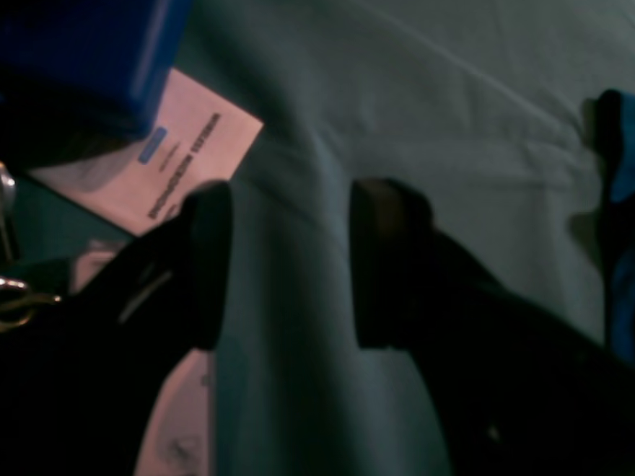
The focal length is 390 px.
Q: Tell me whether the spot at <400, 118> is closer to the camera than the spot at <605, 21>.
Options: Yes | No
A: Yes
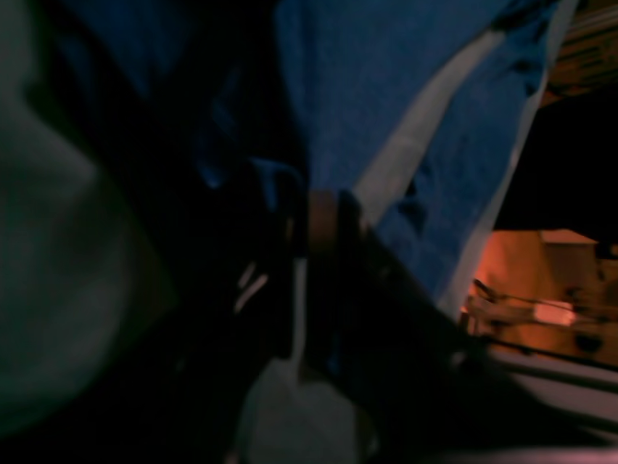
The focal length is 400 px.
Q: Tell me whether the spot at <40, 35> is closer to the camera than the spot at <390, 195>.
Options: Yes | No
A: Yes
